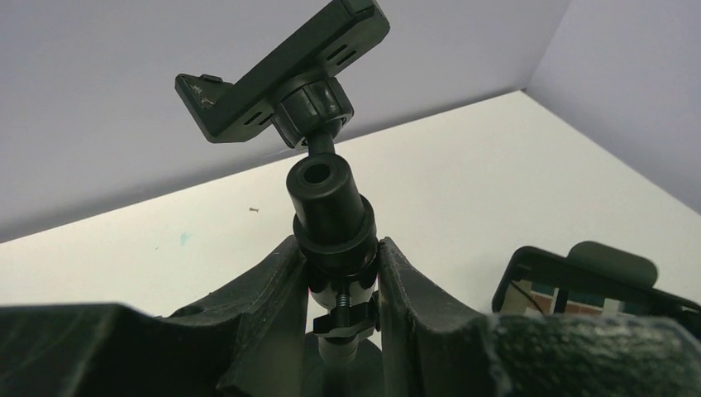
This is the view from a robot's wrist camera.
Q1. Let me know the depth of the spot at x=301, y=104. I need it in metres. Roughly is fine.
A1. 0.11 metres

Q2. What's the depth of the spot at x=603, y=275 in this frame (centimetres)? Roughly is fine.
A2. 29 centimetres

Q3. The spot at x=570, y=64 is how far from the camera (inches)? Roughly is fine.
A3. 26 inches

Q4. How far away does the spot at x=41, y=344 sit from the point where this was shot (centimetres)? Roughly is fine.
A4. 3 centimetres

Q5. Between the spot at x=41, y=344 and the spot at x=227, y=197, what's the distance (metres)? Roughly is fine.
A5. 0.45 metres

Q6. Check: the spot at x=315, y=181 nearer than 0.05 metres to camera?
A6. no

